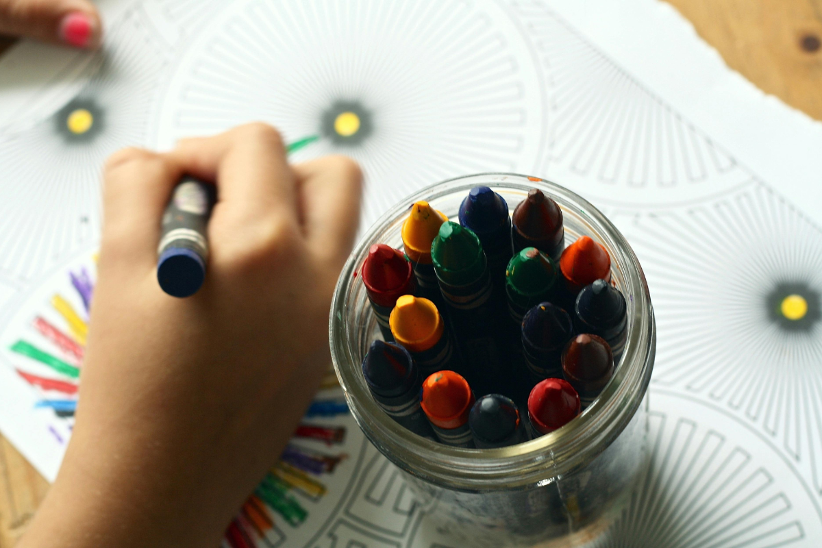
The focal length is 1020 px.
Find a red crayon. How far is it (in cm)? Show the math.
Location: (386, 281)
Endpoints: (386, 340), (387, 246)
Size in pixels = sqrt((387 - 386)^2 + (340 - 246)^2) = 94 px
Physical size: about 1.9 cm
Distance from the camera = focal length * physical size / size in pixels = 1020 * 1.9 / 94 = 20.6 cm
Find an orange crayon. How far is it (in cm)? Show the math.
Location: (422, 246)
Endpoints: (420, 201), (427, 297)
Size in pixels = sqrt((427 - 420)^2 + (297 - 201)^2) = 96 px
Physical size: about 2.0 cm
Distance from the camera = focal length * physical size / size in pixels = 1020 * 2.0 / 96 = 21.2 cm
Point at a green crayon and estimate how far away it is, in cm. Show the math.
Location: (529, 283)
Endpoints: (516, 338), (539, 251)
Size in pixels = sqrt((539 - 516)^2 + (338 - 251)^2) = 90 px
Physical size: about 1.8 cm
Distance from the camera = focal length * physical size / size in pixels = 1020 * 1.8 / 90 = 20.4 cm
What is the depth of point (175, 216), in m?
0.287
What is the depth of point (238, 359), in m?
0.265
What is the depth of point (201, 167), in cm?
29.8
